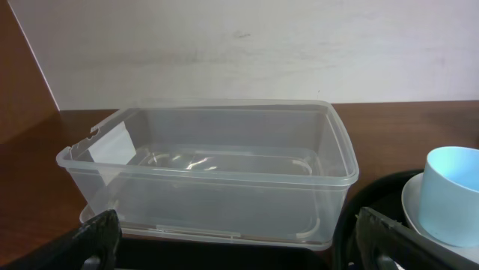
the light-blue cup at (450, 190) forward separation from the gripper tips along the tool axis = 11.0 cm
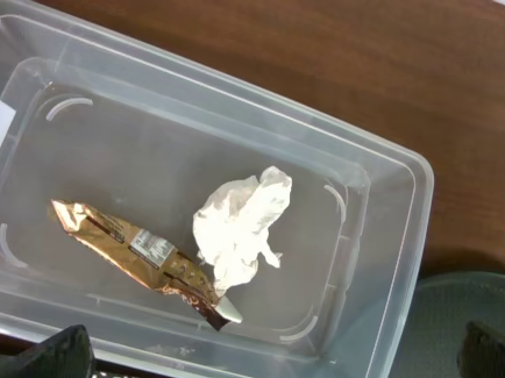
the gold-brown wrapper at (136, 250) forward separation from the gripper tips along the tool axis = 18.1 cm
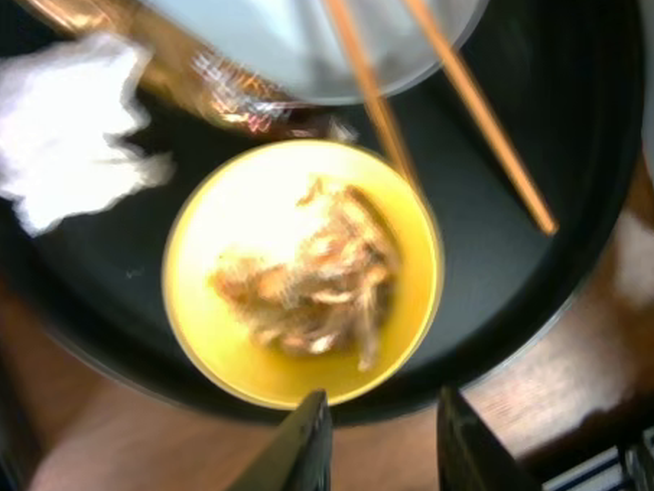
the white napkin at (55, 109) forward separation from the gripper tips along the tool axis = 12.3 cm
